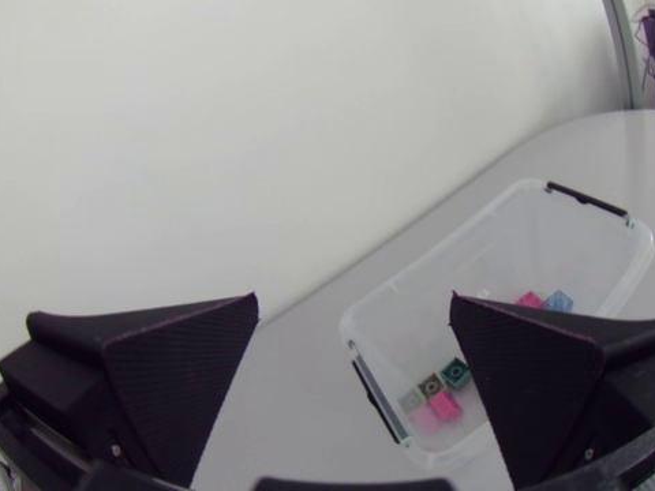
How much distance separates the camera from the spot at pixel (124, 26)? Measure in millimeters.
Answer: The spot at pixel (124, 26) sits about 346 millimeters away.
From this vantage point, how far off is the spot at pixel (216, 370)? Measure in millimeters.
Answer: 78 millimeters or so.
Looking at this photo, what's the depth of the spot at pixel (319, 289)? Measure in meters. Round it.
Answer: The spot at pixel (319, 289) sits about 0.65 meters away.
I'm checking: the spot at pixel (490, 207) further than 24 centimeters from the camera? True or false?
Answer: true
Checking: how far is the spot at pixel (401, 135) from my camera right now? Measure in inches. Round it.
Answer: 23 inches from the camera.
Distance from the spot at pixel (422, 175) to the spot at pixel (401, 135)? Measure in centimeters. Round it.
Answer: approx 10 centimeters
